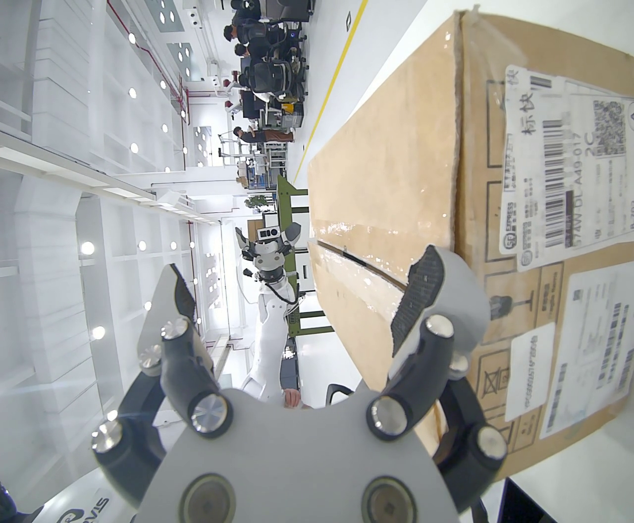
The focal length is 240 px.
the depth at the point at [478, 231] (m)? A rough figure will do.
0.1 m

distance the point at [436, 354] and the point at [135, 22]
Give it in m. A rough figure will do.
7.4 m

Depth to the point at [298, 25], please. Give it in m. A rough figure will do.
3.3 m

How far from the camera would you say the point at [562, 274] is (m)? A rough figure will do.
0.1 m

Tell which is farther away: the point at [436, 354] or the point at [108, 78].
The point at [108, 78]

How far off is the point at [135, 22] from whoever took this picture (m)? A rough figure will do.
4.4 m

